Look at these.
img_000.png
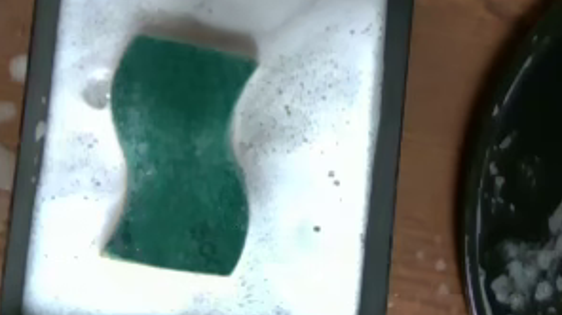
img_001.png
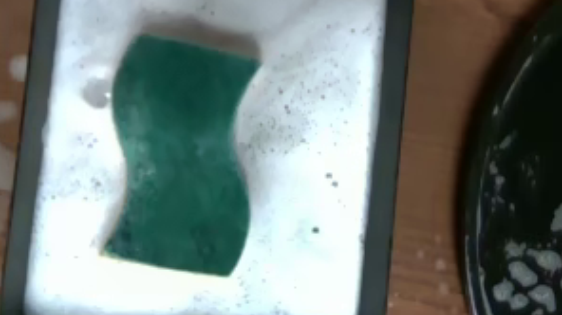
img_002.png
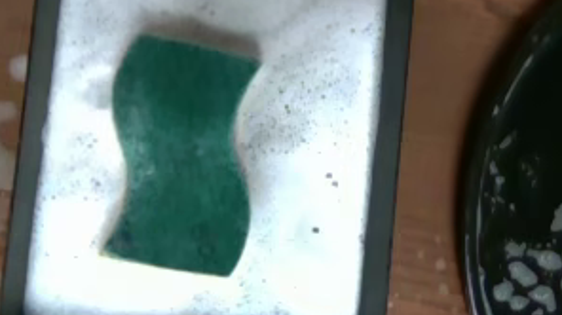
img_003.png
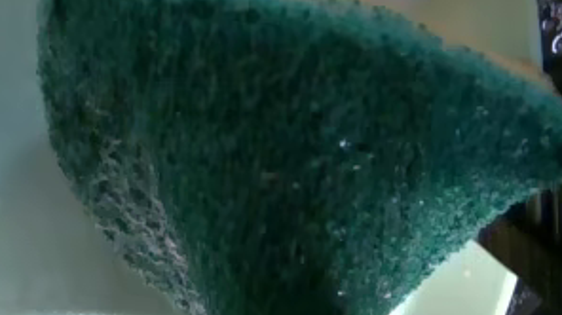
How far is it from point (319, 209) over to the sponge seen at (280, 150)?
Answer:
0.8cm
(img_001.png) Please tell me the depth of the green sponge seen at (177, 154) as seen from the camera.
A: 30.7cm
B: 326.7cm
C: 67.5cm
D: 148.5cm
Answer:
A
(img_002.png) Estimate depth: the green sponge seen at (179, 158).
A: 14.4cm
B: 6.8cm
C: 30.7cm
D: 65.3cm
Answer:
C
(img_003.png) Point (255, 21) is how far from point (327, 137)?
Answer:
1.4cm
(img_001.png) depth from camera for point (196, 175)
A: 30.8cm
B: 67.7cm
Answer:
A
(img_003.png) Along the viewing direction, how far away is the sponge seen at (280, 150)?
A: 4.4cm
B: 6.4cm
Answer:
B
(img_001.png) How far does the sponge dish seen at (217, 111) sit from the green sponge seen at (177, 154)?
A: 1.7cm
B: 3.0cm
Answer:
B
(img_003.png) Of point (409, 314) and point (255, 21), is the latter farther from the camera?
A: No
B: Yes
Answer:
A
